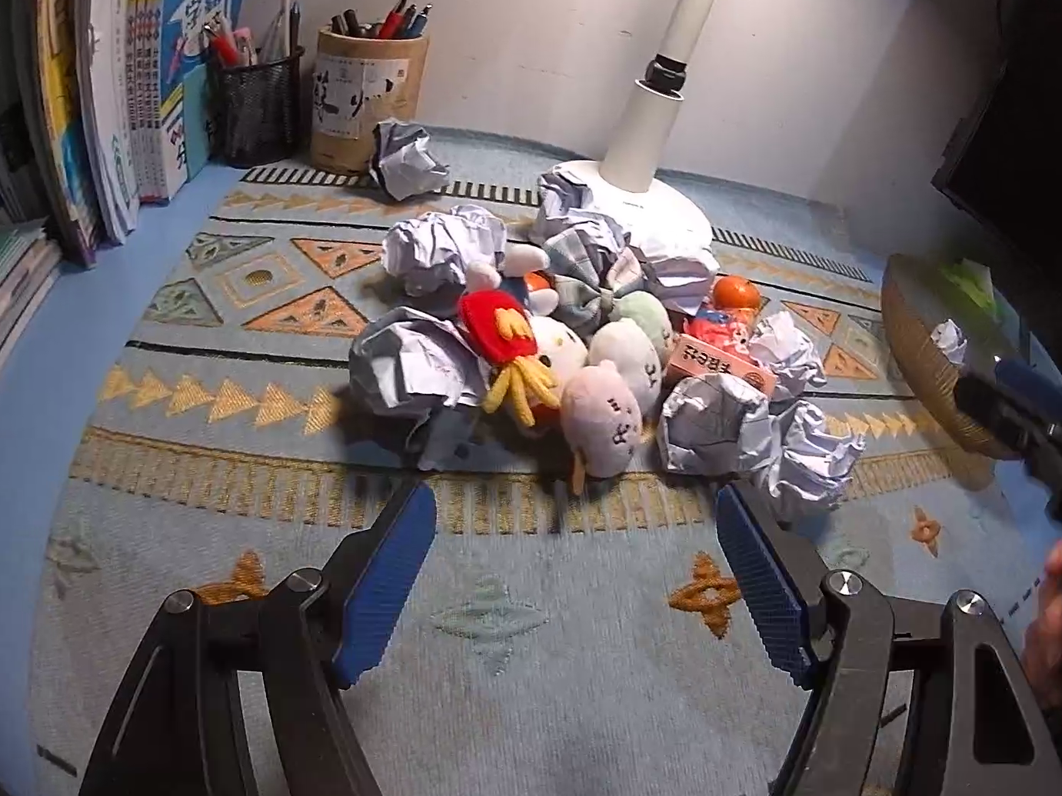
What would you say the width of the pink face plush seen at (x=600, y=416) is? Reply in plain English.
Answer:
Probably around 1.4 inches.
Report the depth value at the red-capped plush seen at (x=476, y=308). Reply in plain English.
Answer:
7.4 inches or so.
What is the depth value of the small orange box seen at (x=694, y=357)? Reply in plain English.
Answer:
Somewhere near 9.3 inches.
